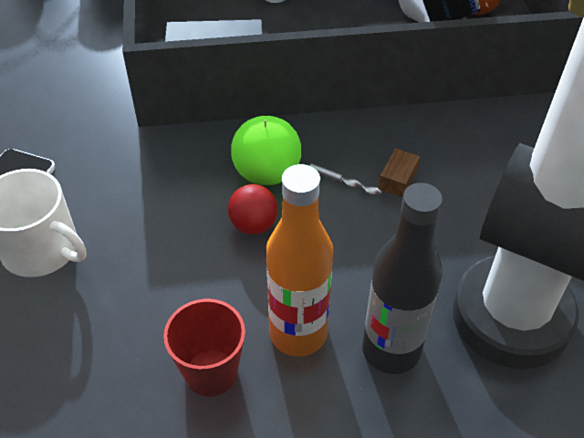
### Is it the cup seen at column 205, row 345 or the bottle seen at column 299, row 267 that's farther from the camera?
It would be the cup.

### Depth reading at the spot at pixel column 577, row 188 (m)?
I'd estimate 0.592 metres.

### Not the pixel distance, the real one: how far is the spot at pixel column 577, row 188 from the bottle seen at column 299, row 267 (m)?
I get 0.235 metres.

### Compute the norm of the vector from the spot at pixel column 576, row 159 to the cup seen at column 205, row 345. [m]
Best guess: 0.390 metres.

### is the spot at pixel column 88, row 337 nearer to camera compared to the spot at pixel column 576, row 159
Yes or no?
No

